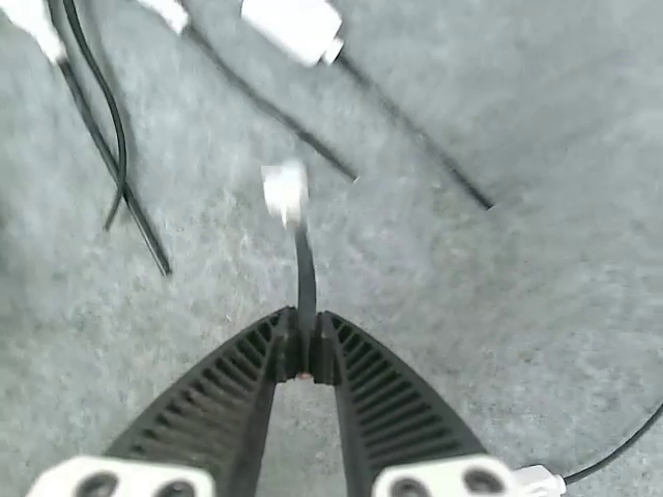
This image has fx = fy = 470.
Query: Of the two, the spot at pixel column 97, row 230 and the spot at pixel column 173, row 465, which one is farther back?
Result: Probably the spot at pixel column 97, row 230.
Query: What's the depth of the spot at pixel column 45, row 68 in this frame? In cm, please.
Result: The camera is 27.6 cm from the spot at pixel column 45, row 68.
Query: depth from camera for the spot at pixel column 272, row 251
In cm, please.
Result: 28.5 cm from the camera.
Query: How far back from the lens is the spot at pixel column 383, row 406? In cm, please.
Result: Looks like 9.5 cm.
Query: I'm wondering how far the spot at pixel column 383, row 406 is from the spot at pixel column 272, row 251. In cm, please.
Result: Around 19.7 cm.
